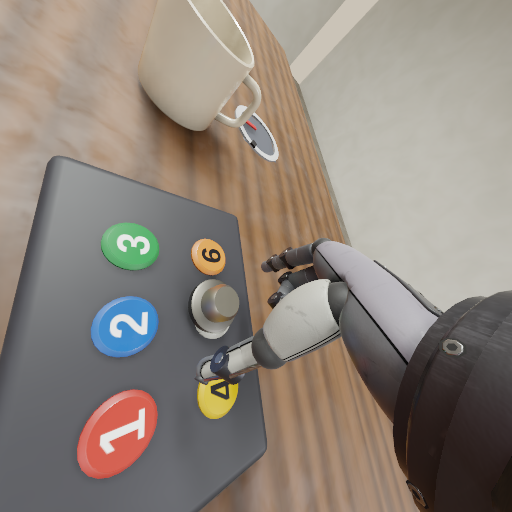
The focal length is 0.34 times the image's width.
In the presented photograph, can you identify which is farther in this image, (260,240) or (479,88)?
(479,88)

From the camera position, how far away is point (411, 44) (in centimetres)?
306.9

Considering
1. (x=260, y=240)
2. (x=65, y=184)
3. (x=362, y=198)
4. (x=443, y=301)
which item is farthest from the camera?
(x=362, y=198)

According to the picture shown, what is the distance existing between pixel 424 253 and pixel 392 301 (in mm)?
3422

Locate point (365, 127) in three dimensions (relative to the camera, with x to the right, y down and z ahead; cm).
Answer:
(191.8, -225.1, 341.2)

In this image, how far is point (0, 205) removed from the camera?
119 mm

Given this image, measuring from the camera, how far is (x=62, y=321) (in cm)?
11.6

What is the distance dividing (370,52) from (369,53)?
17 mm

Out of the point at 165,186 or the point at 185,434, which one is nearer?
the point at 185,434

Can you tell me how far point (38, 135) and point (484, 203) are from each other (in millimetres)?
3644

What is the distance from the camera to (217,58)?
19.1cm

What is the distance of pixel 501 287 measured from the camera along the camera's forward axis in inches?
84.61

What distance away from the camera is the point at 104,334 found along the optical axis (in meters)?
0.12

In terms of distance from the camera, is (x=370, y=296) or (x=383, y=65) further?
(x=383, y=65)

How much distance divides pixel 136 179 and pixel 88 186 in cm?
4.5

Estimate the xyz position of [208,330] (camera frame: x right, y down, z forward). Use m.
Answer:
(-0.040, 0.063, 0.166)

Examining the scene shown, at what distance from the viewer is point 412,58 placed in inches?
119.48

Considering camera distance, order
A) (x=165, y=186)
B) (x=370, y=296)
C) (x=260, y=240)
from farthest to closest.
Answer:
(x=260, y=240) > (x=165, y=186) > (x=370, y=296)

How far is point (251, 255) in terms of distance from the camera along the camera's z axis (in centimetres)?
26.7

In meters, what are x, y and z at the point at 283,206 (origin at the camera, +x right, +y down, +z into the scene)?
(0.054, -0.097, 0.380)

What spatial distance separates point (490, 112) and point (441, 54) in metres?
1.22

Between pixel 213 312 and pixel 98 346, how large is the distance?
74 millimetres

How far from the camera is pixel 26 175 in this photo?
132mm
